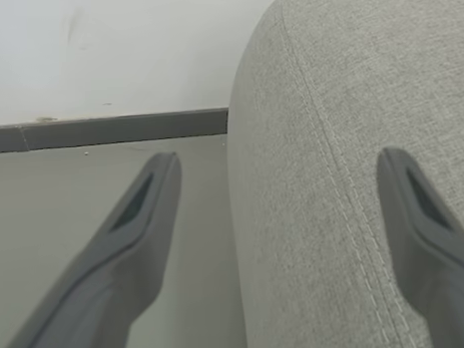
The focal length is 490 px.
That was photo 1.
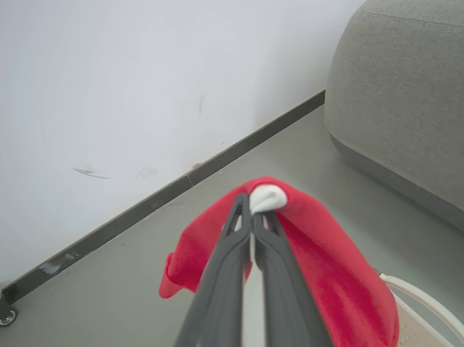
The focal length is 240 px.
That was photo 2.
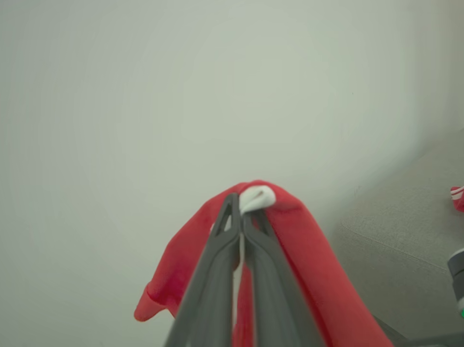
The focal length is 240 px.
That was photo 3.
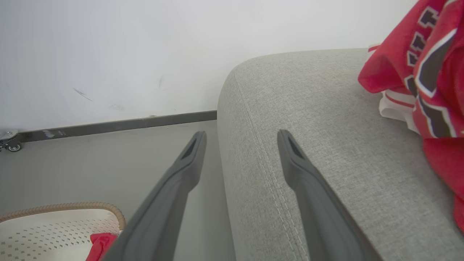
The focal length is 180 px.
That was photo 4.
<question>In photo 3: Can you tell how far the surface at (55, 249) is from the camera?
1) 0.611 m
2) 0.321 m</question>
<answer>1</answer>
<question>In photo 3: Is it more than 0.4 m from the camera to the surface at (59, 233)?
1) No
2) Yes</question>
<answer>2</answer>
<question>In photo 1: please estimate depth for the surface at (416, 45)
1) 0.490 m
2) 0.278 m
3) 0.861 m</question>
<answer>2</answer>
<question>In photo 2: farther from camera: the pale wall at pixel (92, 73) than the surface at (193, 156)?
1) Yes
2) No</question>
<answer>2</answer>
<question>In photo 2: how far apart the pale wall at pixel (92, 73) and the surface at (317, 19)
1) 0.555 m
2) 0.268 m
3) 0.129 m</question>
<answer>1</answer>
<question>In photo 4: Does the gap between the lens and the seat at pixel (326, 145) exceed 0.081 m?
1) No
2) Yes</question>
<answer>2</answer>
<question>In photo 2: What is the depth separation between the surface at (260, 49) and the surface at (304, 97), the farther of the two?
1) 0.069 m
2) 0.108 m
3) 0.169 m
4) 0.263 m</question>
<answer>3</answer>
